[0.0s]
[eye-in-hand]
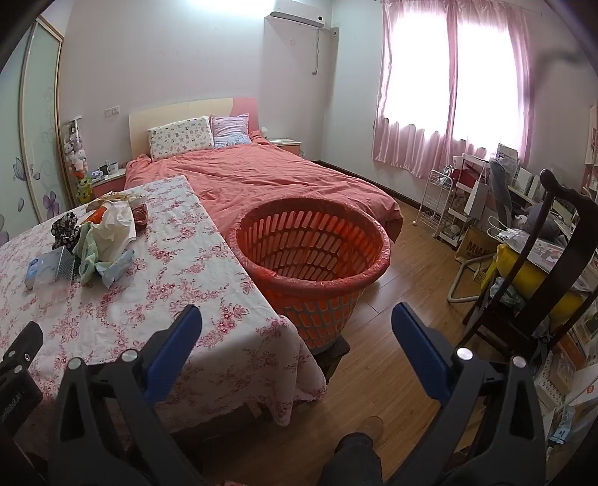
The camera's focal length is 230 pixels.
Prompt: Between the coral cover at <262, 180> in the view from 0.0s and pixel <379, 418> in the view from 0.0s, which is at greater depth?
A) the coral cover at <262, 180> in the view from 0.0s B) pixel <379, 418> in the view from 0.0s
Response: A

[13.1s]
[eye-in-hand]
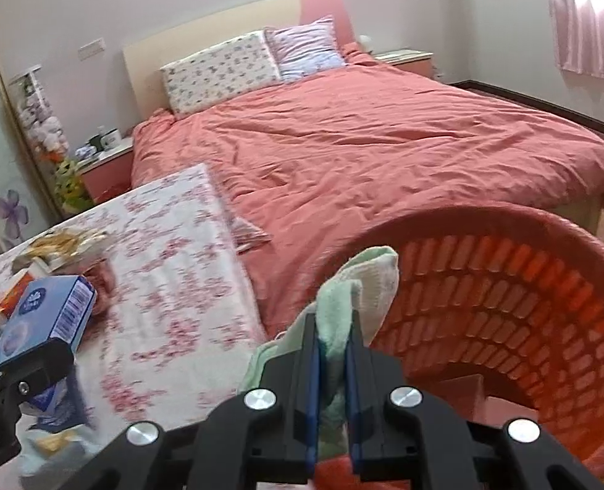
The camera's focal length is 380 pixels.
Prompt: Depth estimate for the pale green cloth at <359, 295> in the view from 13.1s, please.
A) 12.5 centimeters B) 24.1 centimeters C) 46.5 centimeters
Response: A

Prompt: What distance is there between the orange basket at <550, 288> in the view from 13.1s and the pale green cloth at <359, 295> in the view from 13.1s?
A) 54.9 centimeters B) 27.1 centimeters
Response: B

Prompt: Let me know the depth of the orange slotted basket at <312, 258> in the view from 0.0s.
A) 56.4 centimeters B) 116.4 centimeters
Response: A

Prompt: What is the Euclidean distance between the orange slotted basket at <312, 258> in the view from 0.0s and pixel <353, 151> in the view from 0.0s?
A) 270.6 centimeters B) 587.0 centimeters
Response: A

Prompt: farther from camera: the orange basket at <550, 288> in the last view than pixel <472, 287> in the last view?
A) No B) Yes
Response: A

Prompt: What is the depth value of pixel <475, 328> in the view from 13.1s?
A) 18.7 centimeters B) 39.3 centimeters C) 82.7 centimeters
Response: B

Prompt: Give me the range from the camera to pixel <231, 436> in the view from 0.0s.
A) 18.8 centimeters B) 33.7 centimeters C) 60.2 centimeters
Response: C

